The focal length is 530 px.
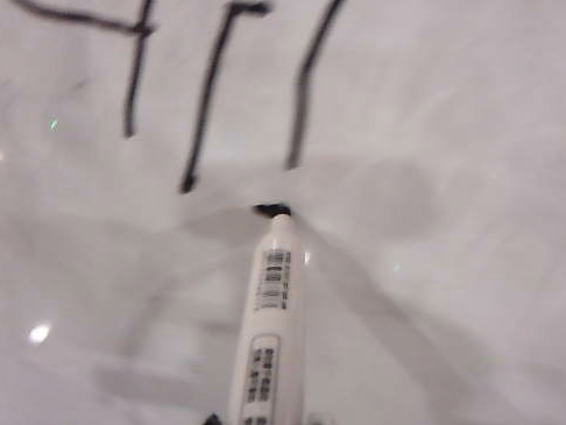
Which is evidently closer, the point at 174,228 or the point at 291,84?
the point at 291,84

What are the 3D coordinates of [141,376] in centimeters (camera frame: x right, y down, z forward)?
(-6.3, 7.3, 23.6)

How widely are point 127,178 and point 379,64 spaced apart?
94mm

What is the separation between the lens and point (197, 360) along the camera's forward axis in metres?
0.22

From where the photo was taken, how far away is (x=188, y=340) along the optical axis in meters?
0.22

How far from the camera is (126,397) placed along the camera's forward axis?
0.808 ft

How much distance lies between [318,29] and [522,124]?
0.203ft

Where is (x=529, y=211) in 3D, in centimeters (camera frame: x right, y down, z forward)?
(7.4, 0.0, 15.6)

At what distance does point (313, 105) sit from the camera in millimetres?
158

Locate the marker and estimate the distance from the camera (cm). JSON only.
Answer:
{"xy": [268, 351], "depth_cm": 11.0}

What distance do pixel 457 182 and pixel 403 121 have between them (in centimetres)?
2.5

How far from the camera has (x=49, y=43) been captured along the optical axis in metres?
0.17

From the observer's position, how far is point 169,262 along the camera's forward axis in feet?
0.66

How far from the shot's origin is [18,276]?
22.5 cm

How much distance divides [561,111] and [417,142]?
0.04 meters

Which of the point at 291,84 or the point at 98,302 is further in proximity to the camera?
the point at 98,302

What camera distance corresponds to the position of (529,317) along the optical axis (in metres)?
0.17

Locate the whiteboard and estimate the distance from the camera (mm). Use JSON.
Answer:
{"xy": [486, 188], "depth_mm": 156}

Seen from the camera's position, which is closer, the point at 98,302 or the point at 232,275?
the point at 232,275
